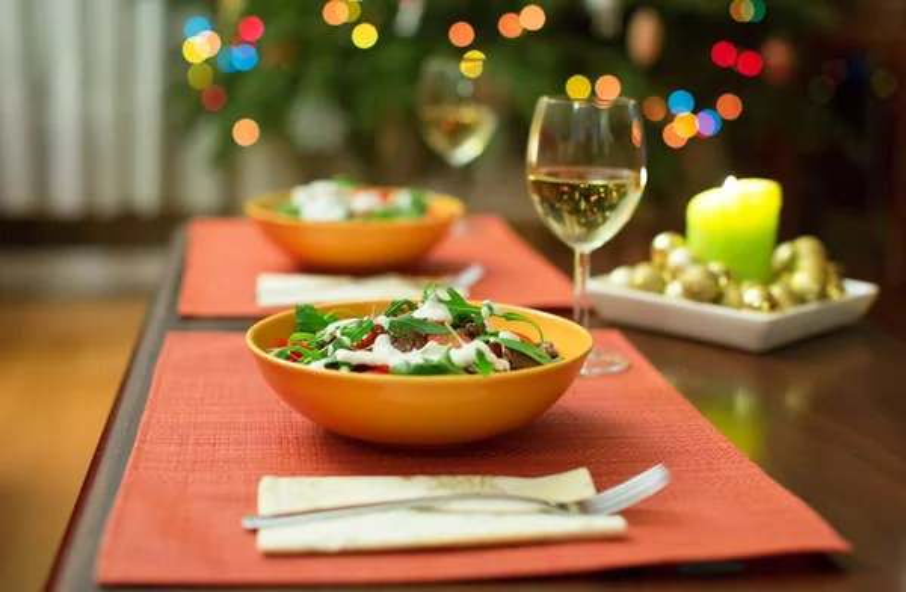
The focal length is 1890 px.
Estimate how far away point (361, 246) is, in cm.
155.0
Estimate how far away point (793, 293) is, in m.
1.37
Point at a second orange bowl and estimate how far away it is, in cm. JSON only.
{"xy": [355, 236], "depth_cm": 154.2}
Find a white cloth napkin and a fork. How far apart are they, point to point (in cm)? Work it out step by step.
White cloth napkin: pixel (423, 523), depth ≈ 92.9 cm
Fork: pixel (586, 505), depth ≈ 96.0 cm
Difference in the image plane ≈ 8.2 cm
Depth difference = 96.0 - 92.9 = 3.1 cm
Straight-line distance = sqrt(difference in the image plane^2 + depth difference^2) = sqrt(8.2^2 + 3.1^2) = 8.8 cm
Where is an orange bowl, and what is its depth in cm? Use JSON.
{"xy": [422, 394], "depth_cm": 99.5}
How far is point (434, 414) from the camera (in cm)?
100.3
